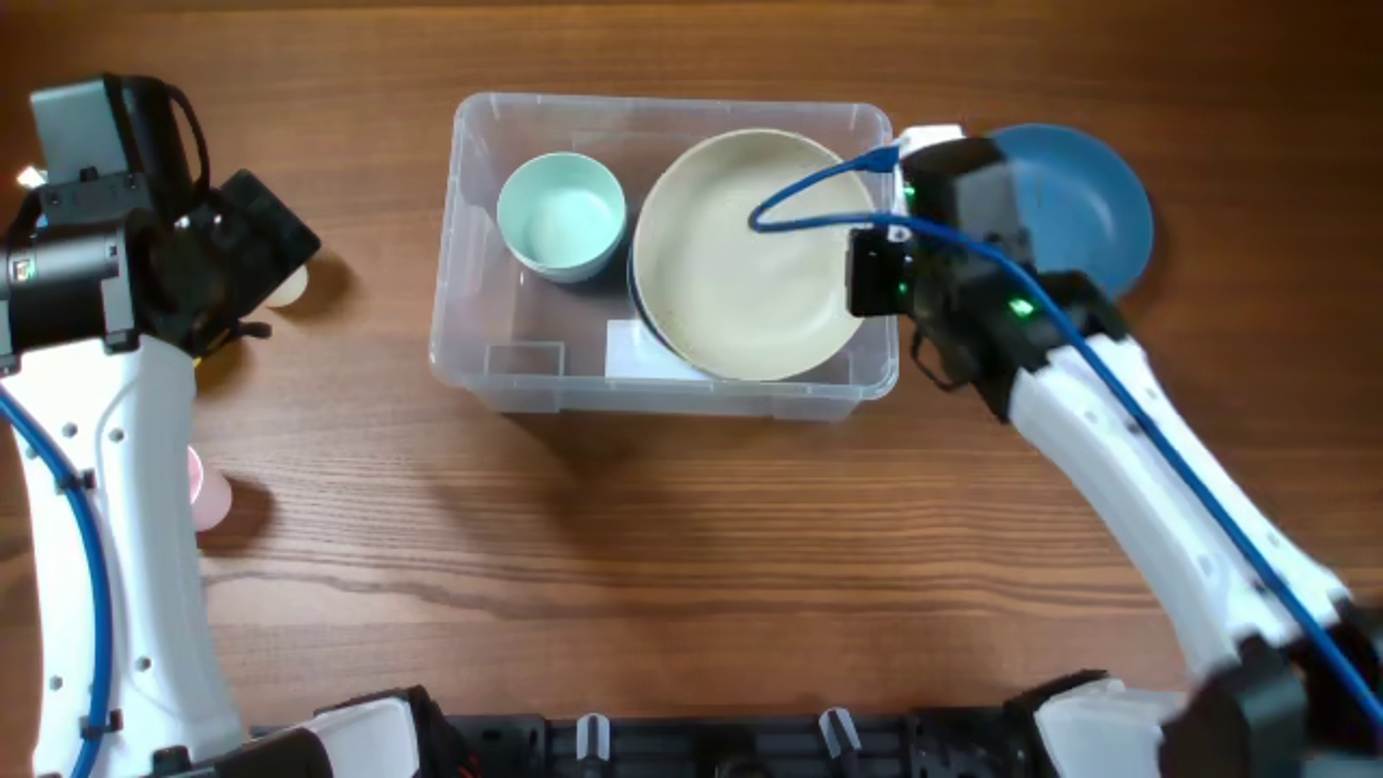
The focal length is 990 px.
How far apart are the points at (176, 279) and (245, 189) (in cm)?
20.0
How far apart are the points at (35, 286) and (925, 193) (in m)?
0.455
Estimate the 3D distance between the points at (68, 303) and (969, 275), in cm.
45.8
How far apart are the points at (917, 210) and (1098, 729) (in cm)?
33.3
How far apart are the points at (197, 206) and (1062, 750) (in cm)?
64.7
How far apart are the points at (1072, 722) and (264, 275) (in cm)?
58.1
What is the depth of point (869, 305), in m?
0.715
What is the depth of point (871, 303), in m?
0.714
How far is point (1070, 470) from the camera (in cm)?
52.5
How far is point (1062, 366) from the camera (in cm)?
51.7
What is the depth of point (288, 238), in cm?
62.2
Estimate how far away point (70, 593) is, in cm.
38.9
